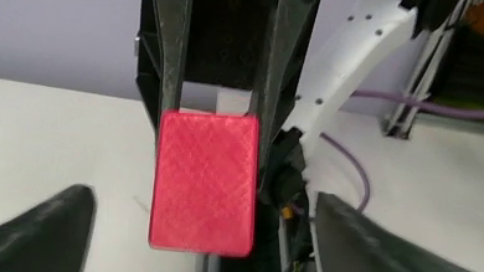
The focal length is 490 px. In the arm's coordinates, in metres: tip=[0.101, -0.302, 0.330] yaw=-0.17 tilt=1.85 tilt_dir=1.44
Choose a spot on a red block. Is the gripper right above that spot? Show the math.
Red block: pixel (207, 160)
Going straight down, the gripper lands at: (199, 201)
Error right in the picture ~ 0.000 m
Error up in the picture ~ 0.003 m
Picture right, in the arm's axes = (cos(yaw), sin(yaw)) = (cos(-0.17), sin(-0.17)) = (0.986, -0.169)
Picture up, in the arm's axes = (-sin(yaw), cos(yaw)) = (0.169, 0.986)
Move = error right * picture right + error up * picture up = 0.000 * (0.986, -0.169) + 0.003 * (0.169, 0.986) = (0.001, 0.003) m
Goal = tip + move = (0.101, -0.302) + (0.001, 0.003) = (0.102, -0.299) m
Length of the move = sqrt(0.001**2 + 0.003**2) = 0.003 m
Lined up (within 0.02 m)? 0.003 < 0.02, so yes
